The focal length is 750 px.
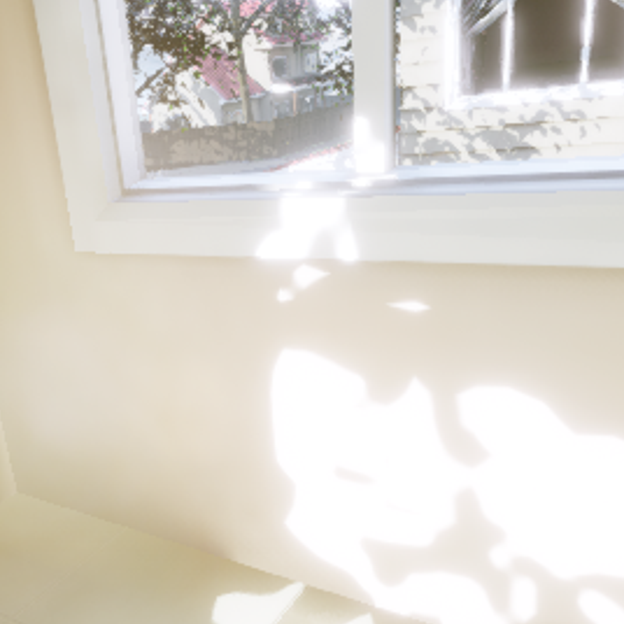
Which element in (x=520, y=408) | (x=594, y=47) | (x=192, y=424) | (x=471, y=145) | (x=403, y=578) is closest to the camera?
(x=520, y=408)

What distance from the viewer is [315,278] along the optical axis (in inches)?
52.7

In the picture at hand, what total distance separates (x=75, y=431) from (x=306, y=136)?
49542 millimetres

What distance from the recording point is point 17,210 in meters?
1.61

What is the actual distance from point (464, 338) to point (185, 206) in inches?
21.7

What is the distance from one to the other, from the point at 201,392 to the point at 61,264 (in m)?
0.43

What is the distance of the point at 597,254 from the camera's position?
1136 millimetres

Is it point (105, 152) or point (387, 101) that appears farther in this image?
point (105, 152)

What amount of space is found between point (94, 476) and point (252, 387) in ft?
1.88

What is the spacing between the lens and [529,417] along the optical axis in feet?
4.11

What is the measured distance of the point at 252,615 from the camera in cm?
146

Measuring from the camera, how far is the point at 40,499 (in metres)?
1.89

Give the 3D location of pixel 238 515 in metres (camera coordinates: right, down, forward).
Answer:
(-0.16, 0.44, 1.58)

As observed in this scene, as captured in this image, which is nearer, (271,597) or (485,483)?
(485,483)

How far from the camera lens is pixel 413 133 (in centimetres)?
965

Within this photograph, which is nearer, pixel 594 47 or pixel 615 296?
pixel 615 296

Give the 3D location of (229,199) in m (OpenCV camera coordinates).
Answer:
(-0.16, -0.20, 1.37)

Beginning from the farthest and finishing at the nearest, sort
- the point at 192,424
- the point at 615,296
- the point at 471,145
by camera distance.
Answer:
1. the point at 471,145
2. the point at 192,424
3. the point at 615,296

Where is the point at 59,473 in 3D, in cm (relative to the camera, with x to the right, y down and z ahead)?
(-66, 42, 182)

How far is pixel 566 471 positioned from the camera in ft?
4.10

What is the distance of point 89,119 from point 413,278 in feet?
2.27

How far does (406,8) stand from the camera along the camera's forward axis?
9.28 metres

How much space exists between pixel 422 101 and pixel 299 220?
8562 millimetres
